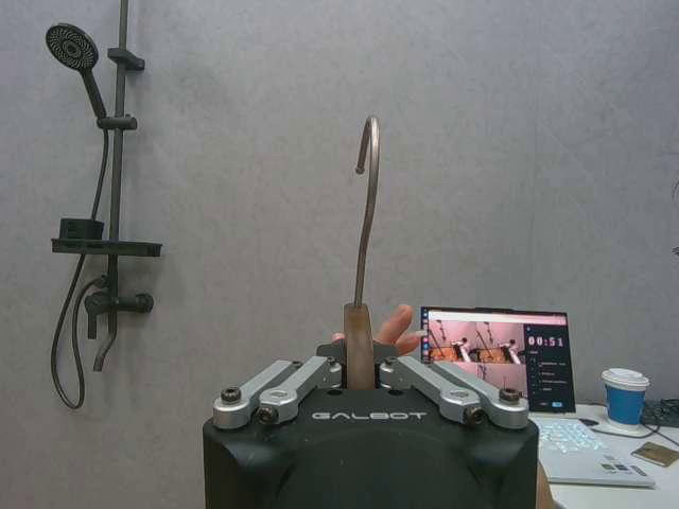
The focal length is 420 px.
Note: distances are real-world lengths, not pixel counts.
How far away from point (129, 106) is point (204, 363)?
816 millimetres

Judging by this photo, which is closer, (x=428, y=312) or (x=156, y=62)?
(x=428, y=312)

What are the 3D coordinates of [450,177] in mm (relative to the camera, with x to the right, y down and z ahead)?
(324, -223, 1167)

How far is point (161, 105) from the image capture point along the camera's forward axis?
1.26 metres

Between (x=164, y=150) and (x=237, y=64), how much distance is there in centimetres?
33.6

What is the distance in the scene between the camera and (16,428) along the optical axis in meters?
1.31

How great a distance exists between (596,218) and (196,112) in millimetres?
1179

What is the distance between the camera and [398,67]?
1.18 m

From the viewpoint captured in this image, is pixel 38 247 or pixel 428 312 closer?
pixel 428 312

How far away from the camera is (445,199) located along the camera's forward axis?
1.17m

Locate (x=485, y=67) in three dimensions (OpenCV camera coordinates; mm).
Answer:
(420, -529, 1156)

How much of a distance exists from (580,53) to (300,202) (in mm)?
870

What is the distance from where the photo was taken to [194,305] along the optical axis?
1249 millimetres

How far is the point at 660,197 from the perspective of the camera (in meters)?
1.11

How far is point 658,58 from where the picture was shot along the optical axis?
110.9 cm

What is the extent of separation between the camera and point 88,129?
4.213 ft

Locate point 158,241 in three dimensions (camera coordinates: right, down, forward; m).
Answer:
(-0.533, -0.048, 1.260)

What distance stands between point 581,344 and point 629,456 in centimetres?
37.6

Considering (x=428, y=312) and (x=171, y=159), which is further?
(x=171, y=159)

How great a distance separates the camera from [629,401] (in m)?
0.93

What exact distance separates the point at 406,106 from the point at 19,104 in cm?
120.9
